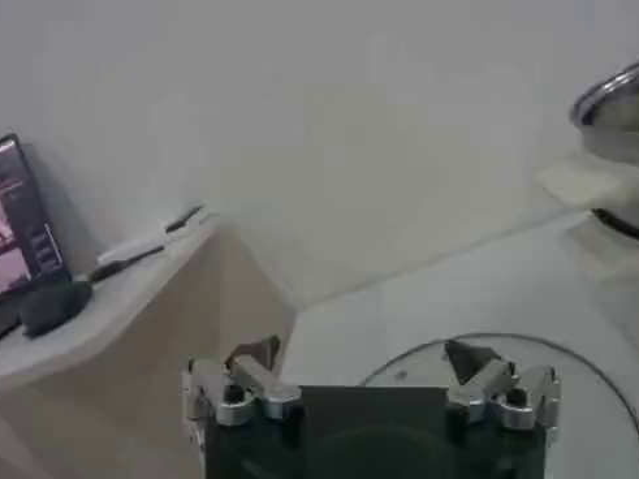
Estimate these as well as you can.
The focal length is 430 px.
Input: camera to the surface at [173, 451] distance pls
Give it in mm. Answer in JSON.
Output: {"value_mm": 909}
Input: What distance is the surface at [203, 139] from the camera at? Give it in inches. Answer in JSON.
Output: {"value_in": 26.3}
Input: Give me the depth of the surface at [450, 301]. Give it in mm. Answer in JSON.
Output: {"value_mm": 570}
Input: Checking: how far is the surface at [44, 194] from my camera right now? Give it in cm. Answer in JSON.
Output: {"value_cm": 72.8}
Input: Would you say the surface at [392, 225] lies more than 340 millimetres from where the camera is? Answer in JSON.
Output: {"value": true}
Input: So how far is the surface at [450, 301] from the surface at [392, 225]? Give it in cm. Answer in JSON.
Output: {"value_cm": 16.5}
